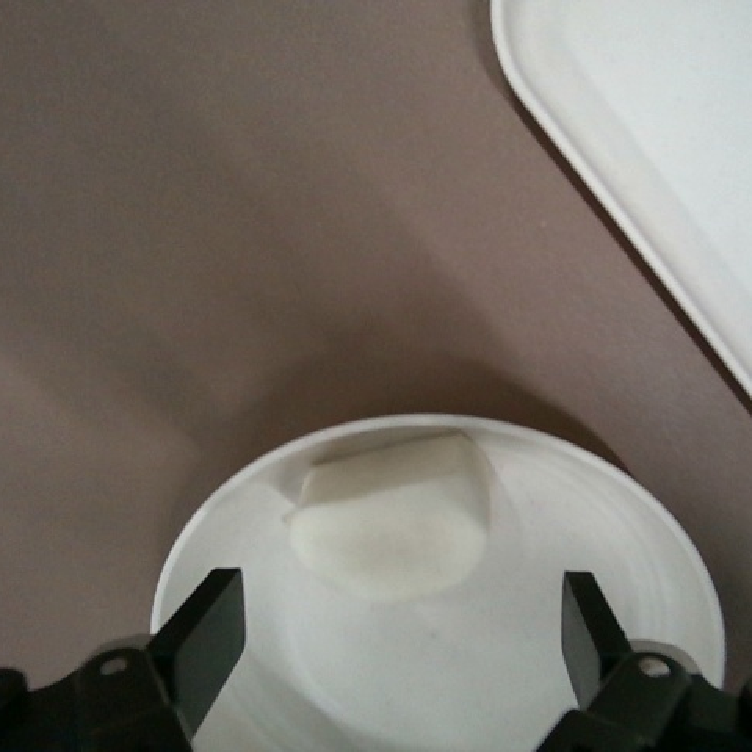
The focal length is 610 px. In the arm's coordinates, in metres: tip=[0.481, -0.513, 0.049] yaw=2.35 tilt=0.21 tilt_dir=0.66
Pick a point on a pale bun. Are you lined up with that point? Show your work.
Pale bun: at (392, 519)
Where the gripper would land: (411, 537)
Offset right in the picture ≈ -0.006 m
Offset up in the picture ≈ 0.006 m
Picture right, in the arm's axes = (cos(yaw), sin(yaw)) = (cos(2.35), sin(2.35)) = (-0.703, 0.711)
Picture up, in the arm's axes = (-sin(yaw), cos(yaw)) = (-0.711, -0.703)
Move = offset right × picture right + offset up × picture up = -0.006 × (-0.703, 0.711) + 0.006 × (-0.711, -0.703) = (0.000, -0.008) m
Goal = tip + move = (0.481, -0.513) + (0.000, -0.008) = (0.481, -0.521) m
Length of the move = √(0.000² + (-0.008)²) = 0.008 m
Lined up (within 0.02 m)? 0.008 < 0.02, so yes
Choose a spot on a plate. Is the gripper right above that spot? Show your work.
Plate: at (453, 674)
Where the gripper would land: (411, 537)
Offset right in the picture ≈ 0.012 m
Offset up in the picture ≈ -0.072 m
Picture right, in the arm's axes = (cos(yaw), sin(yaw)) = (cos(2.35), sin(2.35)) = (-0.703, 0.711)
Picture up, in the arm's axes = (-sin(yaw), cos(yaw)) = (-0.711, -0.703)
Move = offset right × picture right + offset up × picture up = 0.012 × (-0.703, 0.711) + (-0.072) × (-0.711, -0.703) = (0.043, 0.059) m
Goal = tip + move = (0.481, -0.513) + (0.043, 0.059) = (0.524, -0.454) m
Length of the move = √(0.043² + 0.059²) = 0.073 m
Lined up (within 0.02 m)? 0.073 ≥ 0.02, so no
